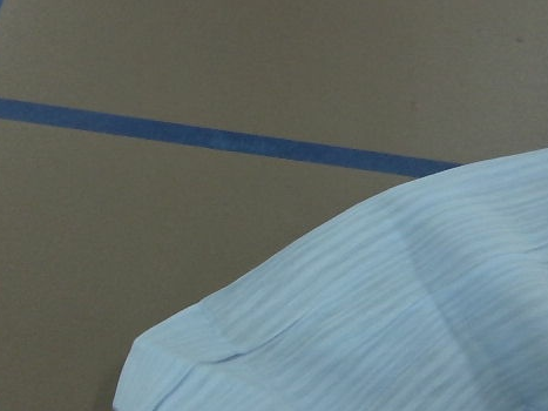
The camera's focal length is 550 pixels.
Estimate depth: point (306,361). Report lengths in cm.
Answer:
About 19.9cm from the camera.
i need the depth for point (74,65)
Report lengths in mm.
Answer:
Point (74,65) sits about 250mm away.
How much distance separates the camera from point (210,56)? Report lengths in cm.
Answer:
25.8cm, roughly.
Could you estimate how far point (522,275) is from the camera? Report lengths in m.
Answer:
Point (522,275) sits about 0.206m away.
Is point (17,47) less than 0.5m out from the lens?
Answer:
yes
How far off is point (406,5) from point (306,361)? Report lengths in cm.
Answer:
Straight line: 18.5cm.
